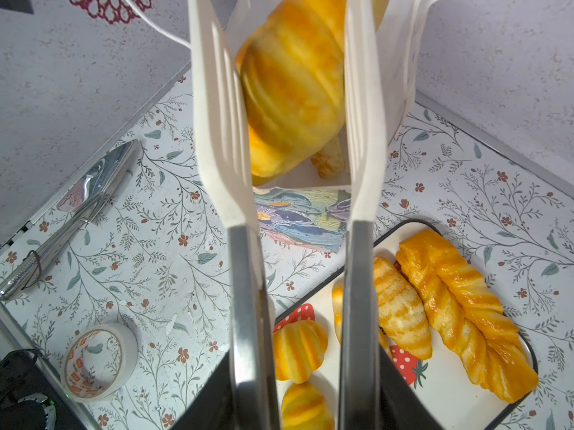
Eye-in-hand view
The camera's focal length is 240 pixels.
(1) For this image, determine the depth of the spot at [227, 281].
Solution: 40.2 centimeters or so.
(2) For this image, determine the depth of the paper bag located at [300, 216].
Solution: 21.9 centimeters or so.
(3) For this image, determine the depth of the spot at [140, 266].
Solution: 42.3 centimeters or so.
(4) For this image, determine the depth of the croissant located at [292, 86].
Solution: 9.7 centimeters or so.
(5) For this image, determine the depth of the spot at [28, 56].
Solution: 39.0 centimeters or so.
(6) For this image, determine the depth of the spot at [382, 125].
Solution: 6.6 centimeters or so.
